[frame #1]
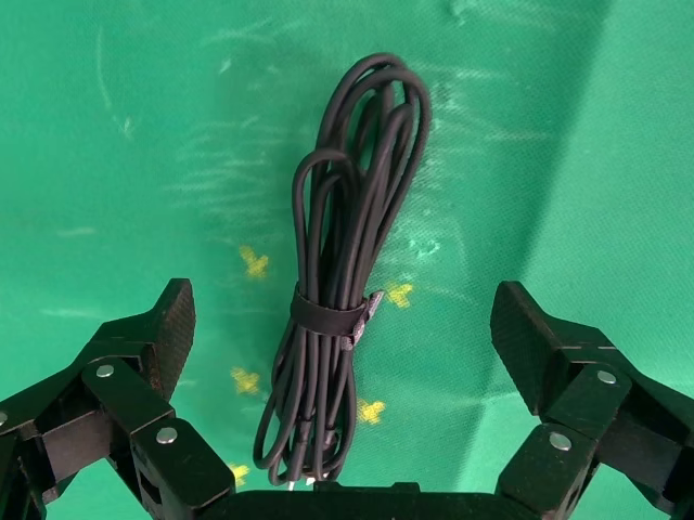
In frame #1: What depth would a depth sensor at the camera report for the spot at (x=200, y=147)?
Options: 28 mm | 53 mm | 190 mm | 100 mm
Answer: 190 mm
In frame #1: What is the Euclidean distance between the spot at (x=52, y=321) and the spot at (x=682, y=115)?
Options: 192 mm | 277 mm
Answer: 277 mm
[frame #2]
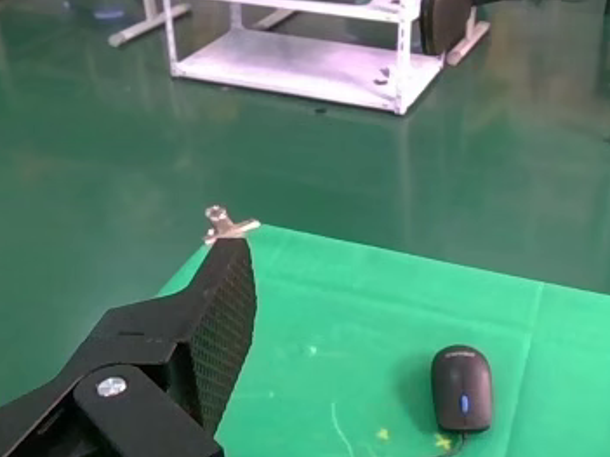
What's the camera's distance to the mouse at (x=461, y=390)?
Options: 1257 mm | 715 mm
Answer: 715 mm
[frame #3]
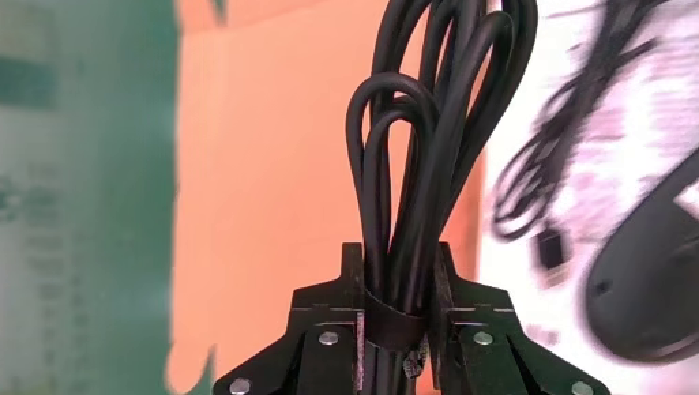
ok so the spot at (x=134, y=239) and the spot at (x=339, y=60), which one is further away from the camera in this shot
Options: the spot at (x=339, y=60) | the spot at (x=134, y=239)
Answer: the spot at (x=134, y=239)
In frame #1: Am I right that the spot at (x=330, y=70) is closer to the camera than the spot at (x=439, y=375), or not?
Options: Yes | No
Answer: Yes
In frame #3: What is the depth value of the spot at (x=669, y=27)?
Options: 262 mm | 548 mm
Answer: 262 mm
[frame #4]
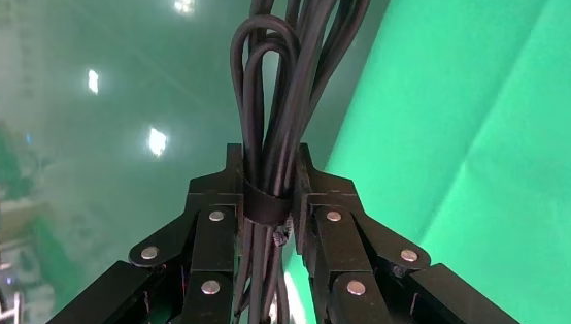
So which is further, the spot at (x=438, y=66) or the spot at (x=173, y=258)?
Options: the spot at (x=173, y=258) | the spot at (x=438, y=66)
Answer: the spot at (x=438, y=66)
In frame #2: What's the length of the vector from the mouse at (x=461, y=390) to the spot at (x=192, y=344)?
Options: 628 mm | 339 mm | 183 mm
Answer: 628 mm
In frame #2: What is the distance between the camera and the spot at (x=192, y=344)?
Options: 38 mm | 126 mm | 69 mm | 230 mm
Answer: 126 mm
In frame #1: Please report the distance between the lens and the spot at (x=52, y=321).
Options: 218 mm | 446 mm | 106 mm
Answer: 218 mm
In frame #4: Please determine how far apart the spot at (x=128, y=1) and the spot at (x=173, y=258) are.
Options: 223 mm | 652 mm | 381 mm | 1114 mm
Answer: 652 mm
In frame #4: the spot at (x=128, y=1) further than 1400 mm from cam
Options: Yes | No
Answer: No
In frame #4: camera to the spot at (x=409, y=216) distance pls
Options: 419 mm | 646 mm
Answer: 419 mm
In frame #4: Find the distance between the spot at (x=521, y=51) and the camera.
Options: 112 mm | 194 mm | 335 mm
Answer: 335 mm
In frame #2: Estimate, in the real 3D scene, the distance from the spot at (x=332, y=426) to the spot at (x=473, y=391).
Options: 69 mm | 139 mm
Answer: 139 mm
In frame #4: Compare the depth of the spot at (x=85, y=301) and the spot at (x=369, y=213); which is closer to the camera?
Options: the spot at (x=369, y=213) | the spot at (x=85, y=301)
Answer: the spot at (x=85, y=301)
